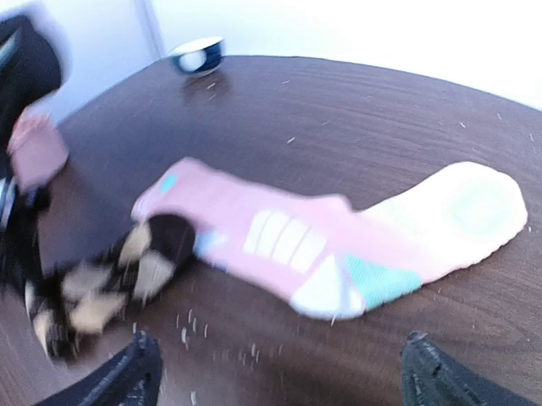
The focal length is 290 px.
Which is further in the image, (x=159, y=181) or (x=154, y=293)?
(x=159, y=181)

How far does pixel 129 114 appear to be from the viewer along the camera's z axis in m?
0.470

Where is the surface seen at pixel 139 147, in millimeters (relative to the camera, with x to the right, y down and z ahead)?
(-191, -75, 369)

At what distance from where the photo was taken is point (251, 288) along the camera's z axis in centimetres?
19.8

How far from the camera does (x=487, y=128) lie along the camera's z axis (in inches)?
11.61

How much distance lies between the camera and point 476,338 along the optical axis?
14.1 cm

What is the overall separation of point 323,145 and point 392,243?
0.148 metres

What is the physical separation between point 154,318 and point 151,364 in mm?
117

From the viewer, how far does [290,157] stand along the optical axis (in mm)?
298

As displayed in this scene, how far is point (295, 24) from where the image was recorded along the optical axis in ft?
1.698

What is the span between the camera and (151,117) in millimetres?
438

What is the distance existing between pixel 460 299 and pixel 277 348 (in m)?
0.130

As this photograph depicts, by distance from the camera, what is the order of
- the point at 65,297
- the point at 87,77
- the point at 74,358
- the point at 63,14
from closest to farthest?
the point at 74,358, the point at 65,297, the point at 63,14, the point at 87,77

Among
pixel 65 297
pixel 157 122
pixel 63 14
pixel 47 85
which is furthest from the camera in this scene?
pixel 63 14

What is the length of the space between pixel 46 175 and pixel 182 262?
1.026ft

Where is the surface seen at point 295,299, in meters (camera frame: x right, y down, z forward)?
(0.013, 0.063, 0.177)

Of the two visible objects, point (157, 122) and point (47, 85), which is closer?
point (47, 85)

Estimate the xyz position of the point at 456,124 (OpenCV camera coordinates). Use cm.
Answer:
(23.2, -9.8, 30.8)

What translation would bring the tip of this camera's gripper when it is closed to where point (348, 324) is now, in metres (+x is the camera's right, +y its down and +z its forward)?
(0.045, 0.025, 0.077)

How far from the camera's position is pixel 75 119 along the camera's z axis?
1.754 feet

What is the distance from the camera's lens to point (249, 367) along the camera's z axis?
15.7cm

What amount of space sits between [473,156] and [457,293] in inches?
6.89

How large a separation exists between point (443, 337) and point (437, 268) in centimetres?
4.8

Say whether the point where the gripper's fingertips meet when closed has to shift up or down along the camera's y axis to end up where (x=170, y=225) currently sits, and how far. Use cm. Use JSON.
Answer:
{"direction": "up", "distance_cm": 3.4}

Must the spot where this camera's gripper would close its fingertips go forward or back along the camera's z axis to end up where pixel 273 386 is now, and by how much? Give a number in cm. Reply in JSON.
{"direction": "forward", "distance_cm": 5.5}

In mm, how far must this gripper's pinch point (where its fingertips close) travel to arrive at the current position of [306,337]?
84

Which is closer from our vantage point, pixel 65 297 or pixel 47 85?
pixel 47 85
